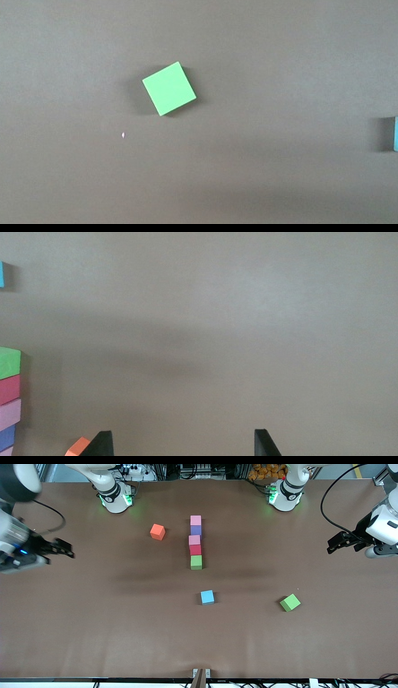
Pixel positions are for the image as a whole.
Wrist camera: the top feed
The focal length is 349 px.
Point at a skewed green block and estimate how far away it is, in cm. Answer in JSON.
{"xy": [170, 89], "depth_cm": 51.9}
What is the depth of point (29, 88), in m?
0.577
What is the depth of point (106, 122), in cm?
58.6
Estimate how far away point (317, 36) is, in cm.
57.1
